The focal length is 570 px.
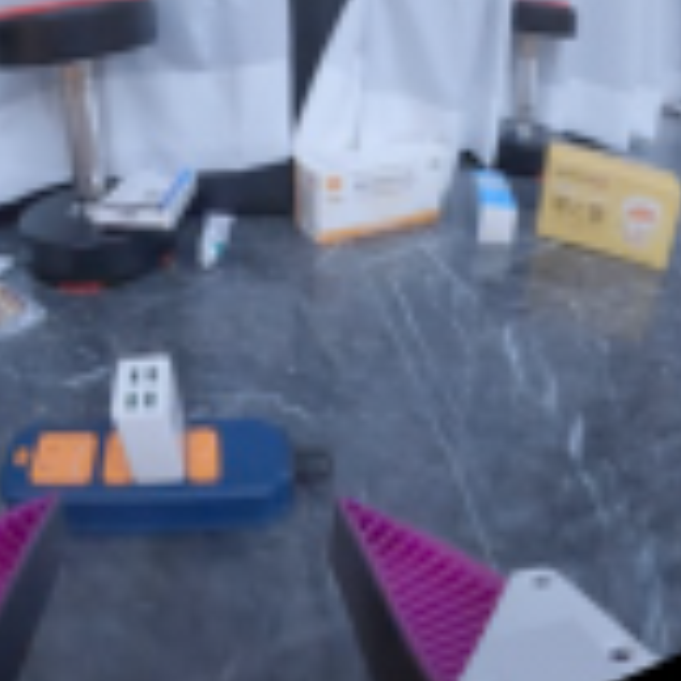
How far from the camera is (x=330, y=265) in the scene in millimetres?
566

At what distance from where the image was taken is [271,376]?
42.4 centimetres

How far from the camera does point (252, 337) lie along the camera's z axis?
1.523ft

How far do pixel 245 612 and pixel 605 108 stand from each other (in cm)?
104.8

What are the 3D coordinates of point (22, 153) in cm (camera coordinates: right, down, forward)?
(-34.9, -20.9, 54.6)

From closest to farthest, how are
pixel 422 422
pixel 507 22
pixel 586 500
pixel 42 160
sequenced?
pixel 586 500 → pixel 422 422 → pixel 42 160 → pixel 507 22

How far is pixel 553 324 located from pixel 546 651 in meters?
0.452

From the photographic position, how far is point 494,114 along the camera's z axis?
768 millimetres

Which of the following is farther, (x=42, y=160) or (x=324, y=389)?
(x=42, y=160)

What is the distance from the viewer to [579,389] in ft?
1.402

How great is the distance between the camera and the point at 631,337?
0.490 metres

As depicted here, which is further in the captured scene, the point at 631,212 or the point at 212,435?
the point at 631,212

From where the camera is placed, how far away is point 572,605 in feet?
0.324

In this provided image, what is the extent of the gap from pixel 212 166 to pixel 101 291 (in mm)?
187

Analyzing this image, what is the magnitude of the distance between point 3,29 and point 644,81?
1.130m

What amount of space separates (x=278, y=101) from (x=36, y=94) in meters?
0.269

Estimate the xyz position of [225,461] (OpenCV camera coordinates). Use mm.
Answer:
(-61, 68, 310)

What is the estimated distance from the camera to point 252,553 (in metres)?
0.295

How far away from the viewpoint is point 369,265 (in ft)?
1.868

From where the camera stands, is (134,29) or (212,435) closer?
(212,435)

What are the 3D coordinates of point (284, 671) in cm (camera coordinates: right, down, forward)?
(-1.7, 15.8, 24.0)

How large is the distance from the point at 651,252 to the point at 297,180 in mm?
426

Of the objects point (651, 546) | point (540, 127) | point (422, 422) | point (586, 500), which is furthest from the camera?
point (540, 127)
